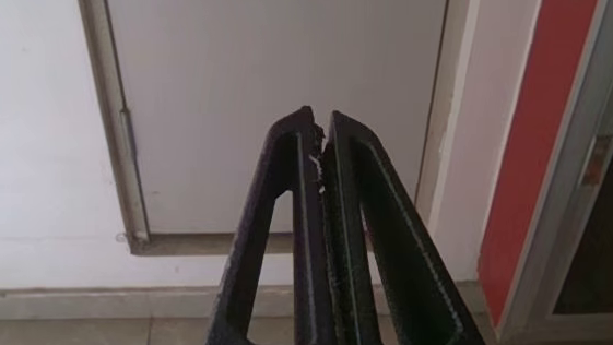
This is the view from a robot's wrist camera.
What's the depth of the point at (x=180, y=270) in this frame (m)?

roughly 1.42 m

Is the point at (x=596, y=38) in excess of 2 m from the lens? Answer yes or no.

no

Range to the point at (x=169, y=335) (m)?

roughly 1.44 m

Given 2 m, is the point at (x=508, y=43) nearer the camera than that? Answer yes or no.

yes

